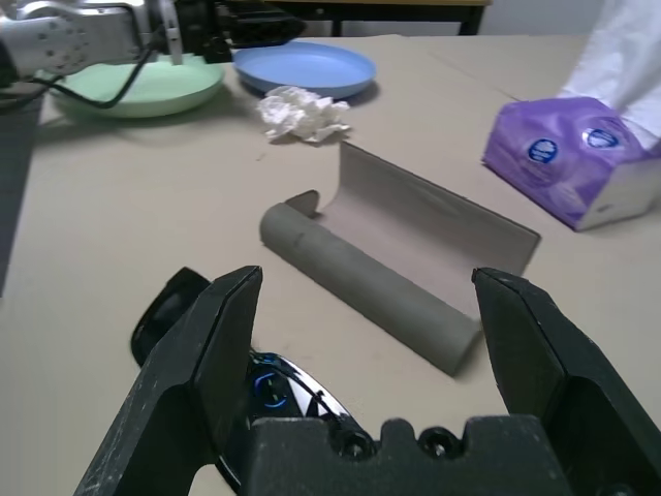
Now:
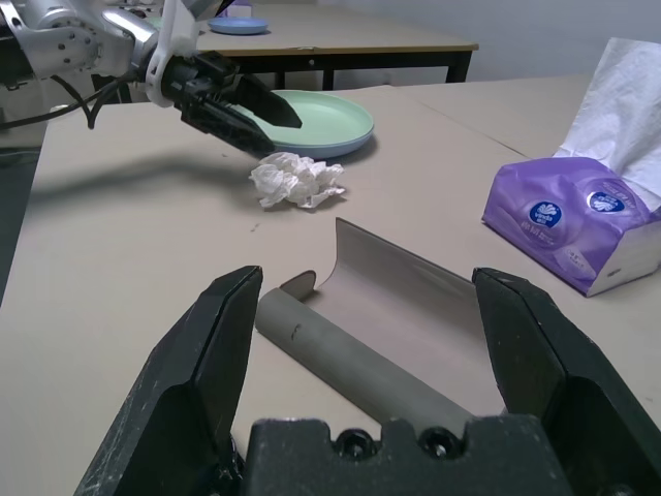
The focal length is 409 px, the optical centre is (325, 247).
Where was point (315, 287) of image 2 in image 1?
[318, 210]
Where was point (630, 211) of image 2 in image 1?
[624, 147]
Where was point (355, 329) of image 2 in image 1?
[354, 246]
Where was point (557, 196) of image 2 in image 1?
[555, 134]
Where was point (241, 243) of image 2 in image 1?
[247, 169]
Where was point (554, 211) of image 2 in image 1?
[551, 148]
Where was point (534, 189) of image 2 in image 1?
[534, 127]
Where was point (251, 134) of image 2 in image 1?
moved
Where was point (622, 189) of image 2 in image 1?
[618, 127]
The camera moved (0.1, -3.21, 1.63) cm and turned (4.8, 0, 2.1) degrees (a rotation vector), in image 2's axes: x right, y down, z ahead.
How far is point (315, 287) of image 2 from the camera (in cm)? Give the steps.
Match in image 1: (318, 210)
Lens distortion: small
Without the rotation = (318, 210) rotated by (-4.8, 0, -2.1) degrees = (317, 245)
Disparity in y = 245 − 287 = -42 px
Pixels from centre = 245 − 247 = -2 px
Depth = (focal length × move down − pixels from centre × move ahead) / disparity = (409 × (-3.21) − (-2) × 1.63) / (-42) = (-1312.89 − (-3.26)) / (-42) = -1309.63 / (-42) = 31.2 cm
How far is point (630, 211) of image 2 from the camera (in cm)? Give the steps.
Match in image 1: (624, 147)
Lens distortion: small
Without the rotation = (624, 147) rotated by (-4.8, 0, -2.1) degrees = (616, 172)
Disparity in y = 172 − 211 = -39 px
Pixels from centre = 172 − 247 = -75 px
Depth = (focal length × move down − pixels from centre × move ahead) / disparity = (409 × (-3.21) − (-75) × 1.63) / (-39) = (-1312.89 − (-122.25)) / (-39) = -1190.64 / (-39) = 30.5 cm
